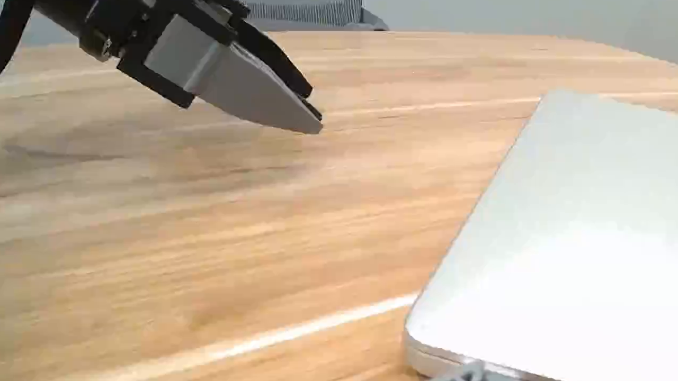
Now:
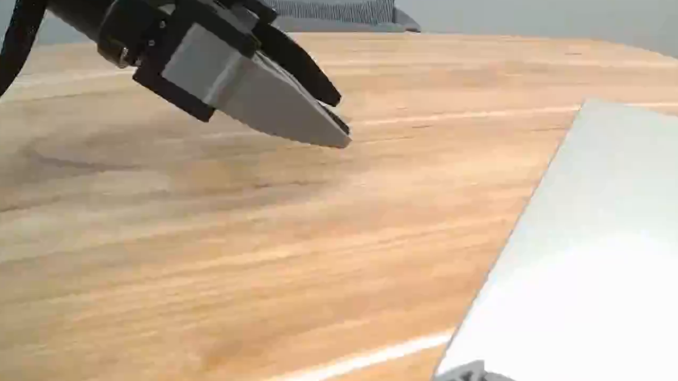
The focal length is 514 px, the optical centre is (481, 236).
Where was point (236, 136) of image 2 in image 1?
[214, 127]
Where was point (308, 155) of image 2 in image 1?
[284, 143]
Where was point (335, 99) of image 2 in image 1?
[307, 91]
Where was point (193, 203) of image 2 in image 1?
[174, 188]
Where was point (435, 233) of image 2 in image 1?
[405, 210]
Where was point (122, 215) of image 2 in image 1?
[106, 200]
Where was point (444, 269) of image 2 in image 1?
[415, 241]
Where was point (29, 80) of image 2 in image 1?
[11, 80]
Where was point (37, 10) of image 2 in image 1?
[25, 5]
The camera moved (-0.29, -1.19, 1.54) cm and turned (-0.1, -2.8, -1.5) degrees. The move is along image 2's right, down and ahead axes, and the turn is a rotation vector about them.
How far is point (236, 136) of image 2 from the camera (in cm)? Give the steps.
In image 1: (214, 127)
Lens distortion: too large to triangulate
Estimated depth ≈ 28.5 cm
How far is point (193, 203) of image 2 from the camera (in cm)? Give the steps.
In image 1: (174, 188)
Lens distortion: too large to triangulate
Estimated depth ≈ 21.7 cm
